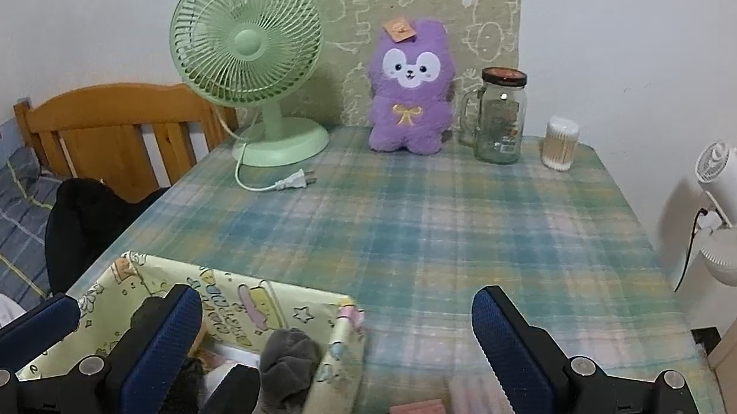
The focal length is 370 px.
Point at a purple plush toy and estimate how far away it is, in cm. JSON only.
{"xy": [413, 71], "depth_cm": 54.1}
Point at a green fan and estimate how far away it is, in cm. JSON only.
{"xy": [244, 29], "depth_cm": 43.6}
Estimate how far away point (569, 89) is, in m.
0.55
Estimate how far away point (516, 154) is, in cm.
52.6
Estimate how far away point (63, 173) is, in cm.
102.7
